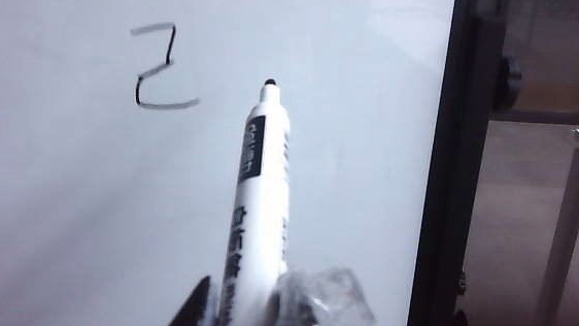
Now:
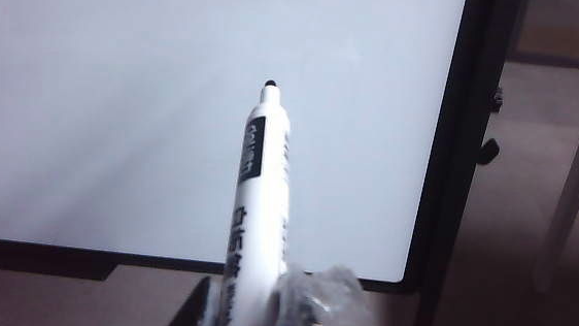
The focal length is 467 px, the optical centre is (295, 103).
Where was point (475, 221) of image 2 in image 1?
[467, 298]
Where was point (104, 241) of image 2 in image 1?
out of view
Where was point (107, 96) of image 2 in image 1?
[101, 292]
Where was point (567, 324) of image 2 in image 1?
out of view
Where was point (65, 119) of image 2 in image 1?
[61, 313]
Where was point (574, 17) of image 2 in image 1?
[545, 75]
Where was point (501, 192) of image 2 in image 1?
[489, 265]
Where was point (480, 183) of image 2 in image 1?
[469, 256]
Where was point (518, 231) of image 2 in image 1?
[509, 308]
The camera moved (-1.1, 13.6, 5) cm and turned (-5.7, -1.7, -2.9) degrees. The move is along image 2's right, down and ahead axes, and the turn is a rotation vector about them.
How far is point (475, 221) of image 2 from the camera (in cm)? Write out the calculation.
Match in image 1: (467, 298)
Lens distortion: small
Without the rotation = (467, 298) rotated by (5.7, 1.7, 2.9) degrees = (468, 256)
Parallax in y = 256 - 221 = 35 px
Pixels from centre = 256 - 103 = 153 px
Depth = (focal length · move down - pixels from centre · move ahead) / parallax = (467 · 13.6 - 153 · 5) / 35 = (6351.2 - 765) / 35 = 5586.2 / 35 = 159.6 cm
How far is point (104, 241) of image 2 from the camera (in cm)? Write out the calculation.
Match in image 1: out of view, so can't triangulate
Estimated depth ≈ 51.0 cm
